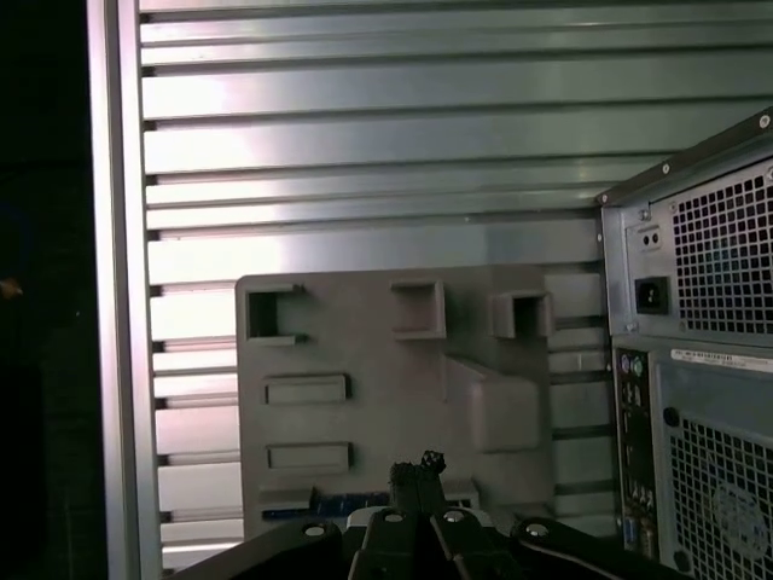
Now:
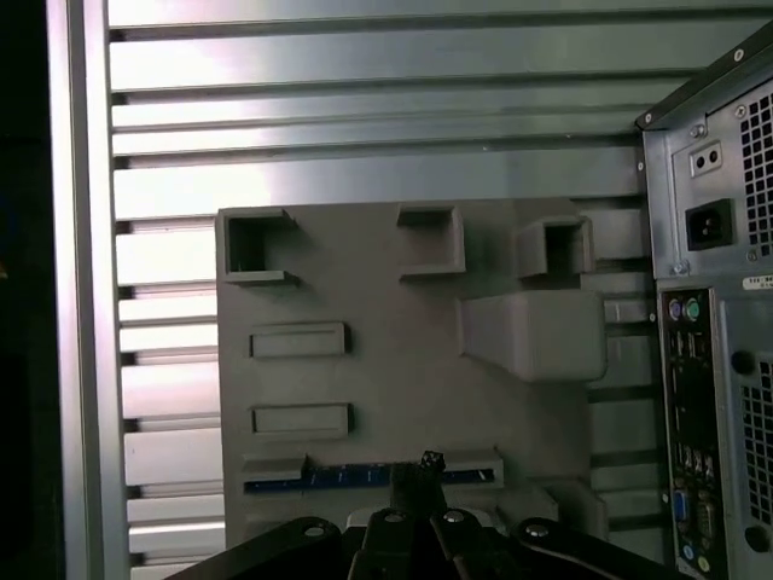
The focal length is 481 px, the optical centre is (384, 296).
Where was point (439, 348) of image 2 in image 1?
[426, 395]
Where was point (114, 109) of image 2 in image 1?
[147, 189]
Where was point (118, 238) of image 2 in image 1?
[152, 301]
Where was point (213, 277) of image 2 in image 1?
[233, 333]
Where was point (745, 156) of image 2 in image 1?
[676, 244]
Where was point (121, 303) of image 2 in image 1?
[154, 356]
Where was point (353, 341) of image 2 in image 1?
[353, 390]
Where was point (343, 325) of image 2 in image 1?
[344, 377]
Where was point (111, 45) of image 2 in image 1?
[145, 134]
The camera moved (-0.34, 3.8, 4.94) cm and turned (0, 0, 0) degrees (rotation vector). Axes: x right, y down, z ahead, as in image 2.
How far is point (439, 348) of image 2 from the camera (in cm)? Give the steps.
Match in image 1: (426, 395)
Lens distortion: small
Without the rotation = (426, 395) rotated by (0, 0, 0) degrees = (426, 395)
Parallax in y = 395 - 348 = 47 px
Pixels from centre = 395 - 296 = 99 px
Depth = (focal length * move down - pixels from centre * move ahead) / parallax = (481 * 3.8 - 99 * 4.94) / 47 = (1827.8 - 489.06) / 47 = 1338.74 / 47 = 28.5 cm
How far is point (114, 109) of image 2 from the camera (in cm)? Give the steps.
Match in image 1: (147, 189)
Lens distortion: small
Without the rotation = (147, 189) rotated by (0, 0, 0) degrees = (147, 189)
Parallax in y = 189 - 109 = 80 px
Pixels from centre = 189 - 296 = -107 px
Depth = (focal length * move down - pixels from centre * move ahead) / parallax = (481 * 3.8 - (-107) * 4.94) / 80 = (1827.8 - (-528.58)) / 80 = 2356.38 / 80 = 29.5 cm
